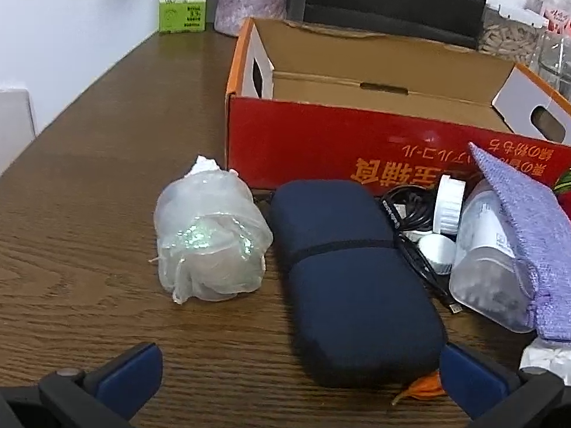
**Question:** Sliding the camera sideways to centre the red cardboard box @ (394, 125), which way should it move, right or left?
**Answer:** right

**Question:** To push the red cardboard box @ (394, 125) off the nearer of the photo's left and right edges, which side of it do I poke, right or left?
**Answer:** left

